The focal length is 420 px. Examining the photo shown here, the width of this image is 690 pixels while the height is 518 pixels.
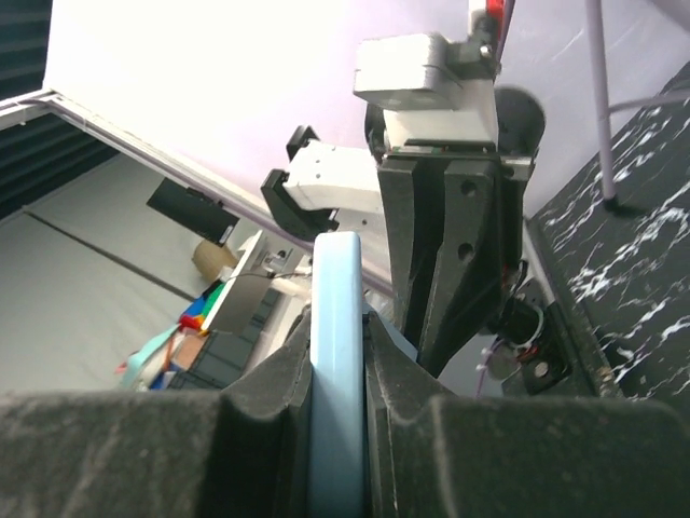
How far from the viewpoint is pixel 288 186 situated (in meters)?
0.45

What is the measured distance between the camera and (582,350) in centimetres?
51.6

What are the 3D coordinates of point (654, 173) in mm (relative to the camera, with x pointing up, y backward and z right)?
(120, -557, 412)

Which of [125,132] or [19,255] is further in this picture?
[19,255]

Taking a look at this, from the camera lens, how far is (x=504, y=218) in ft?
0.76

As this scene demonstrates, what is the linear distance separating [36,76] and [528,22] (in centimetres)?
305.3

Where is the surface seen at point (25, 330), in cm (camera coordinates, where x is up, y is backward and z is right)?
(-43.6, -270.4, -207.4)

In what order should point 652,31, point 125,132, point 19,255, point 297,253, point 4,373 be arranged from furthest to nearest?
point 19,255, point 4,373, point 297,253, point 125,132, point 652,31

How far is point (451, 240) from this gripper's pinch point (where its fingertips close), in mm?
92

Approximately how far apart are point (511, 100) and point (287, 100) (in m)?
0.59

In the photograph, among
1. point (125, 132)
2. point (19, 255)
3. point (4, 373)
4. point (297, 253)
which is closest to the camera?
point (125, 132)

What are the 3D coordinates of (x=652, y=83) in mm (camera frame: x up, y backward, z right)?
(280, -652, 479)

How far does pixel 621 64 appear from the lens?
0.66 m

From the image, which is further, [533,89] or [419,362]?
[533,89]

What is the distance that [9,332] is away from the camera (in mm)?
2665

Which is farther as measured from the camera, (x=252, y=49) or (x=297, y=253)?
(x=297, y=253)

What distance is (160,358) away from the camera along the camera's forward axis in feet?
7.93

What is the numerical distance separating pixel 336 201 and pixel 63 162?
12.427 ft

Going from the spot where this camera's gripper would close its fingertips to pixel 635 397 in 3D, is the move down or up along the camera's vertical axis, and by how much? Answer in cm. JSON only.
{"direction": "down", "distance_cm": 11.5}

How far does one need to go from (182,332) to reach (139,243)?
1125 millimetres

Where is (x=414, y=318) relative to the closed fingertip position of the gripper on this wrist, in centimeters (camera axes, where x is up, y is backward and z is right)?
(-1.1, -8.7, 4.0)

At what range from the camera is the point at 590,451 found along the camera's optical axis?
3.2cm

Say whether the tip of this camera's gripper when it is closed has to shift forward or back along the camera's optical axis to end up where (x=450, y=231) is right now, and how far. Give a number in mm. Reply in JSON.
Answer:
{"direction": "forward", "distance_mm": 65}

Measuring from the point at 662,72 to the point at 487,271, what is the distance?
653 millimetres

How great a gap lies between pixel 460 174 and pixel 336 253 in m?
0.12

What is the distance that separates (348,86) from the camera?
0.76 meters

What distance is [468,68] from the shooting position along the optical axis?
17.7 centimetres
